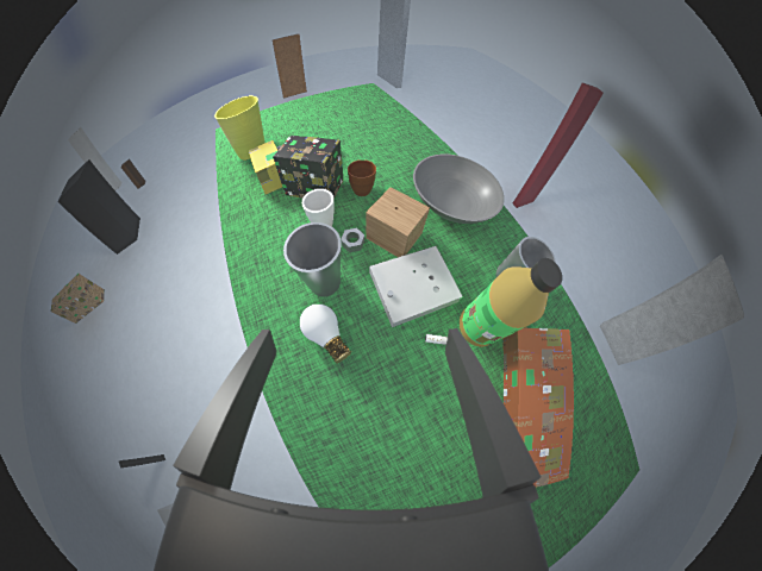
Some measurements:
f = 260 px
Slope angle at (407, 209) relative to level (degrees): 0
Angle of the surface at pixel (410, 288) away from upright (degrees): 90
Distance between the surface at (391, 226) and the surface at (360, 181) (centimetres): 11.9
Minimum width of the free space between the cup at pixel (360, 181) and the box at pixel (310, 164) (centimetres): 1.8
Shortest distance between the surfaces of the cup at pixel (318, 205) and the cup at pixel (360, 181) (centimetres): 5.7
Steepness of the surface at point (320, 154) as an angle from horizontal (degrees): 1
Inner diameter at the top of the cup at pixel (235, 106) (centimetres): 9.4
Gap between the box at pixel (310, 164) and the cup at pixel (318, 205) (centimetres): 2.8
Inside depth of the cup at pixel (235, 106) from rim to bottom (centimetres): 12.5
